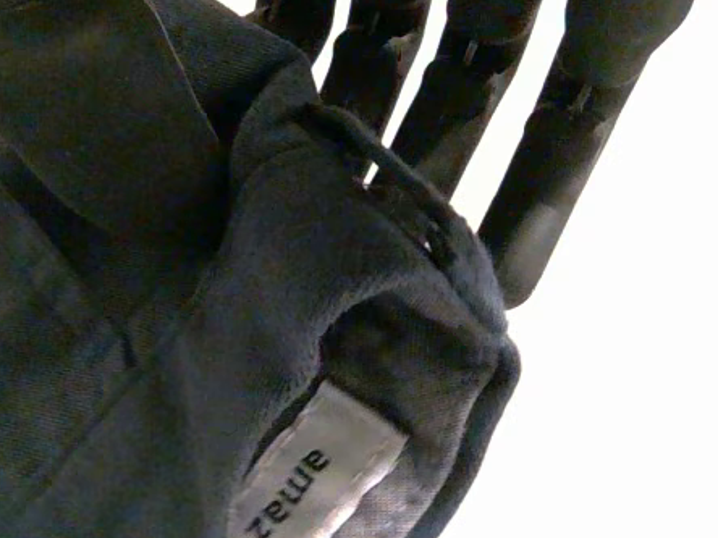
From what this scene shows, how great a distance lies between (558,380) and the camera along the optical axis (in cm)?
60.8

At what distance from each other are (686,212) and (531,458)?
0.889 feet

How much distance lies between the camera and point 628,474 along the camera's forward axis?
594 millimetres

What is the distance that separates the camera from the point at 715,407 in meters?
0.594

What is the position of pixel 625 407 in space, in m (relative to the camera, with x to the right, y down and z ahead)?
(0.242, 0.128, 0.599)

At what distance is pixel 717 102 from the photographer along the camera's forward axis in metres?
0.630

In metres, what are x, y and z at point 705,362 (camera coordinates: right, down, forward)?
(0.313, 0.085, 0.598)

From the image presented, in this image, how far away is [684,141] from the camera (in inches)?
24.69

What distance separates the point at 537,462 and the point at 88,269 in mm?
581

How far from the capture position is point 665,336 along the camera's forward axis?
60.5 centimetres

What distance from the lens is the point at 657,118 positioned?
0.632 meters

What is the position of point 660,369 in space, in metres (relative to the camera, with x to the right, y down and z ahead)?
(0.275, 0.092, 0.602)

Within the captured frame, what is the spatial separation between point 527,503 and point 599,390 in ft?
0.407

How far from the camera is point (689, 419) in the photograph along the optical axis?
59.3cm

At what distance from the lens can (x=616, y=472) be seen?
1.948ft

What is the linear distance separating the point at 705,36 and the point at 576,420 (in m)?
0.387
